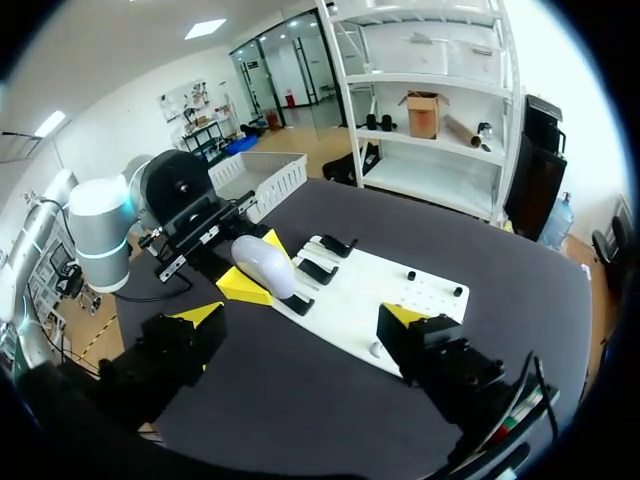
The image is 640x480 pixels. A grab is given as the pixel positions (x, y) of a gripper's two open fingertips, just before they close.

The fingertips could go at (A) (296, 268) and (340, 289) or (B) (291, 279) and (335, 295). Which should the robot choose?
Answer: A

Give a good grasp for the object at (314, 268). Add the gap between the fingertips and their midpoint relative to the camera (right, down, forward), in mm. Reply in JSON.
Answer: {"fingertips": [[311, 286], [326, 266]], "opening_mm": 42, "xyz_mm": [19, 68, 327]}

